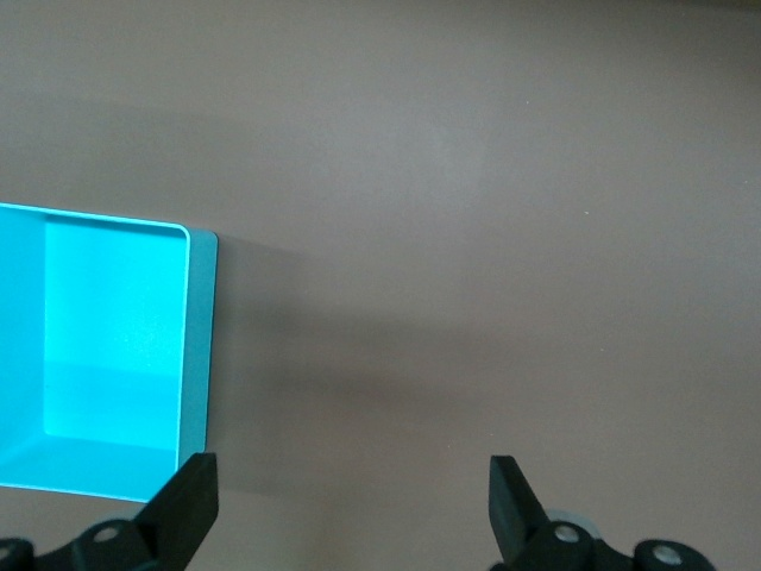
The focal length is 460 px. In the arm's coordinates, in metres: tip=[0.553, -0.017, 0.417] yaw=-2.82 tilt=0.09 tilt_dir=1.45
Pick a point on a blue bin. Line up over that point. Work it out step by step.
Blue bin: pixel (199, 358)
Where the gripper would land: (388, 283)
Gap right in the image ≈ -0.229 m
Gap up in the image ≈ -0.081 m
Image right, in the arm's axes = (cos(yaw), sin(yaw)) = (cos(-2.82), sin(-2.82)) = (-0.949, -0.316)
Image up, in the arm's axes = (-sin(yaw), cos(yaw)) = (0.316, -0.949)
Move = gap right · image right + gap up · image up = -0.229 · (-0.949, -0.316) + (-0.081) · (0.316, -0.949) = (0.192, 0.149) m
Goal = tip + move = (0.553, -0.017) + (0.192, 0.149) = (0.745, 0.132) m
Length of the move = √(0.192² + 0.149²) = 0.243 m
Lined up before moving (within 0.02 m)? 0.243 ≥ 0.02, so no
